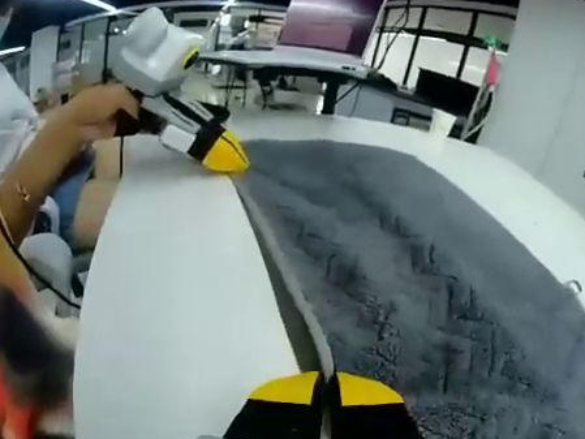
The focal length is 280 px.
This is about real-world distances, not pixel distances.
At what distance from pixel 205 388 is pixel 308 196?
19.6 cm

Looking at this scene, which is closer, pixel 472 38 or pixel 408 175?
pixel 408 175

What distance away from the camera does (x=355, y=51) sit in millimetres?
475

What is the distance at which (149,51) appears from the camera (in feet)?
0.621

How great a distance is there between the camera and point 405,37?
3615mm

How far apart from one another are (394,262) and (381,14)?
0.503m

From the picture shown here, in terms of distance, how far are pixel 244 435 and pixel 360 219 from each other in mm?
199

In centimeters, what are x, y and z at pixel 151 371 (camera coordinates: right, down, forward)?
(-7.3, 7.4, 11.0)

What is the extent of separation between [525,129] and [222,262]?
9.214ft

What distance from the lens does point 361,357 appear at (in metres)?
0.124

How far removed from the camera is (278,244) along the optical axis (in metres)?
0.203

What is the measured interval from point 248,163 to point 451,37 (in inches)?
168.79

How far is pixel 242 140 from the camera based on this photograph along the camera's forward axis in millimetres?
399

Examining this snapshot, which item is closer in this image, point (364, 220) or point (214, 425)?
point (214, 425)

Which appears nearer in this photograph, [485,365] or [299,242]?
[485,365]

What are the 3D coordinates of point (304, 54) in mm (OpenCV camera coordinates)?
(19, -401, 579)

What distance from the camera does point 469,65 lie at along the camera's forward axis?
270.1cm

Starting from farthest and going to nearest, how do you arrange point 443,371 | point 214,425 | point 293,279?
point 293,279 > point 443,371 > point 214,425

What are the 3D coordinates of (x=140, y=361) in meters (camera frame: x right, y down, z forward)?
(-0.081, 0.070, 0.113)

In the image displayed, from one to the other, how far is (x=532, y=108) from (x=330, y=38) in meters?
2.431

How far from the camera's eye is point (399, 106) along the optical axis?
1993mm

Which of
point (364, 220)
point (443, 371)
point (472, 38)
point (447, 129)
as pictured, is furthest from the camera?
point (472, 38)

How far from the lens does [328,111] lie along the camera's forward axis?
700mm
